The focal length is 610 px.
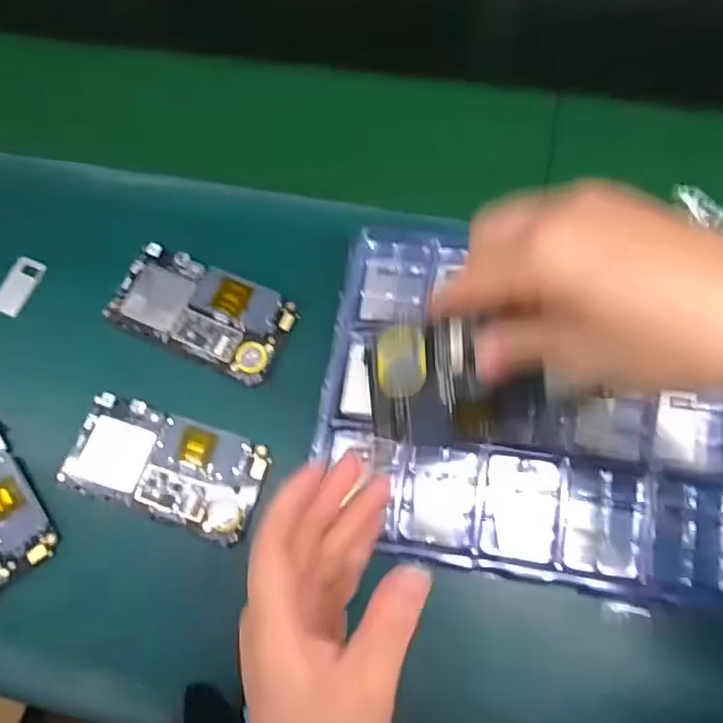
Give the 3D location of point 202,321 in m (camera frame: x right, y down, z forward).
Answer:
(-0.110, -0.028, 0.420)

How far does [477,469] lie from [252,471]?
141 millimetres

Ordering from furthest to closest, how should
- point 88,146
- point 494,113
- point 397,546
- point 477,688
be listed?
point 88,146
point 494,113
point 477,688
point 397,546

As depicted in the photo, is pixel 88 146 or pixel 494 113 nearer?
pixel 494 113

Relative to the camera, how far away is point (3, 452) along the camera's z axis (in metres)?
0.402

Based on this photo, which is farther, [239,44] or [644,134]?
[239,44]

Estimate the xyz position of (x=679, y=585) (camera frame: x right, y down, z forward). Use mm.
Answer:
(176, 124, 336)

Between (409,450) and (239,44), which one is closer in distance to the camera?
(409,450)

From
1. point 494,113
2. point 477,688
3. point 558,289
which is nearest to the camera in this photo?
point 558,289

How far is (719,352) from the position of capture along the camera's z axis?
173mm

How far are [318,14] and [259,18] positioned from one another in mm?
68

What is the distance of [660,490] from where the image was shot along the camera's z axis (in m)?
0.348

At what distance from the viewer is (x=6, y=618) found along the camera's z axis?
0.370 metres

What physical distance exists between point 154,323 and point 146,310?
0.013 meters

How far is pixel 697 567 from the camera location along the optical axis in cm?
33.9

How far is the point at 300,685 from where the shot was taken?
0.238 meters

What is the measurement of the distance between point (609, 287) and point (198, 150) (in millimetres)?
676

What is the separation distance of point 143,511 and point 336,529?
15.7 cm

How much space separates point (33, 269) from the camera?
0.447 meters

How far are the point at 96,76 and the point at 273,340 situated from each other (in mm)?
481

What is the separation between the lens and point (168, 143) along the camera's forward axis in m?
0.749

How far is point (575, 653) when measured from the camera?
15.42 inches

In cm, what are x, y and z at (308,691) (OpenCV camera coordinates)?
(-2.1, 12.9, 23.7)
